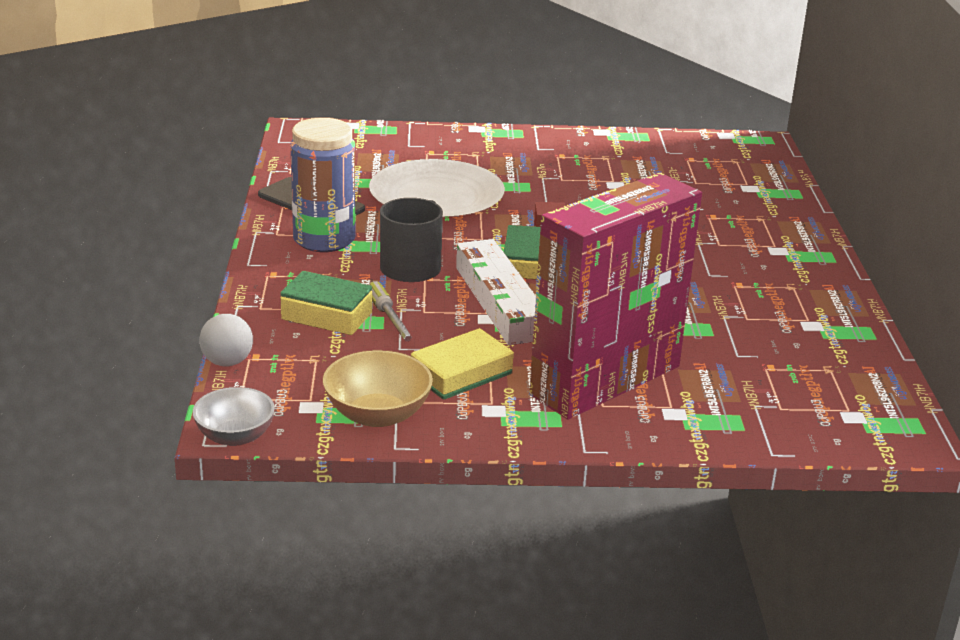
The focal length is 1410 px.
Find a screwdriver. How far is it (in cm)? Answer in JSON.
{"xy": [386, 307], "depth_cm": 162.3}
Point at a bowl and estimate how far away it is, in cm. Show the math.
Pixel: (377, 387)
Edges: (325, 389), (430, 389)
Size in the image = 430 - 325 = 105 px
Actual size: about 10.8 cm
Distance = focal length * actual size / size in the image = 1410 * 10.8 / 105 = 145.0 cm
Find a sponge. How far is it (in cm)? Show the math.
Pixel: (326, 302)
Edges: (280, 292), (371, 312)
Size in the image = sqrt((371 - 280)^2 + (312 - 292)^2) = 93 px
Actual size: about 10.6 cm
Distance = focal length * actual size / size in the image = 1410 * 10.6 / 93 = 160.7 cm
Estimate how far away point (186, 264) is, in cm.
322.2
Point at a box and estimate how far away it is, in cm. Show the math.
Pixel: (612, 292)
Edges: (607, 400), (622, 186)
Size in the image = sqrt((622 - 607)^2 + (400 - 186)^2) = 215 px
Actual size: about 22.7 cm
Distance = focal length * actual size / size in the image = 1410 * 22.7 / 215 = 148.9 cm
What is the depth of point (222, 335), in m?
1.492
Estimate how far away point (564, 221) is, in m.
1.381
